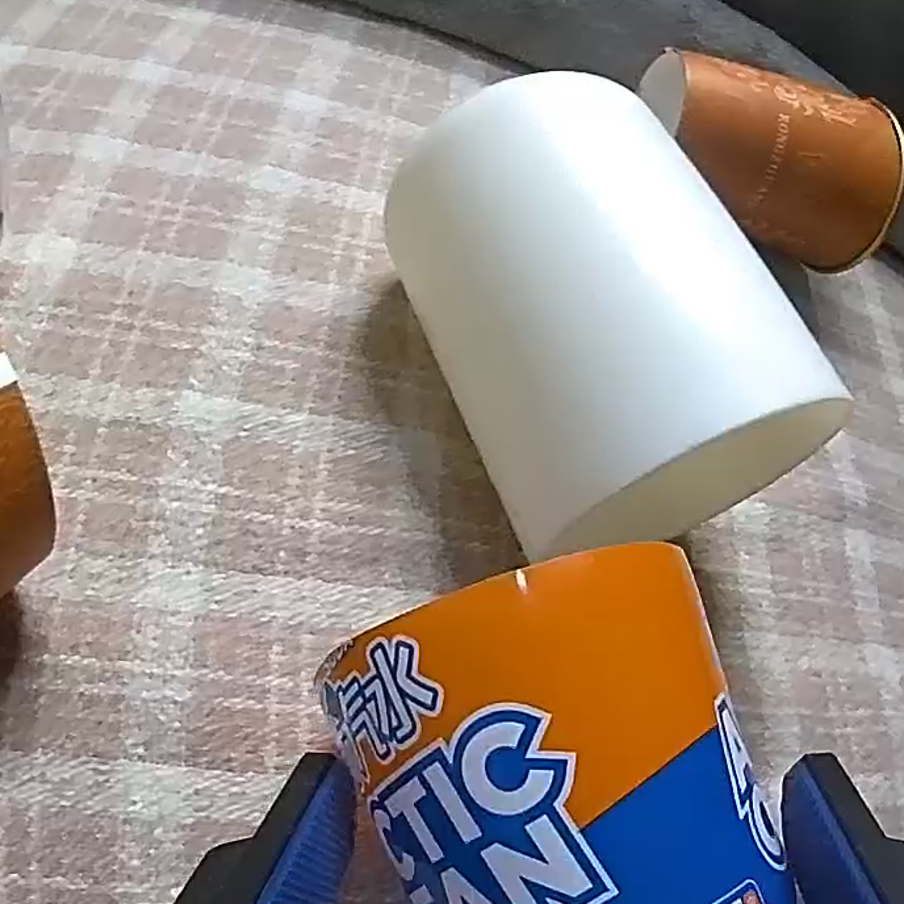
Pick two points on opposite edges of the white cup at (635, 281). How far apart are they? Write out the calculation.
Actual span ≈ 6.6 cm
Edge pixels: (450, 389), (736, 223)
Span in pixels = √((736 - 450)² + (389 - 223)²) = 331 px
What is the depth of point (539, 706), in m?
0.09
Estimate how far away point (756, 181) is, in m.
0.23
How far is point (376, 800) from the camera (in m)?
0.10
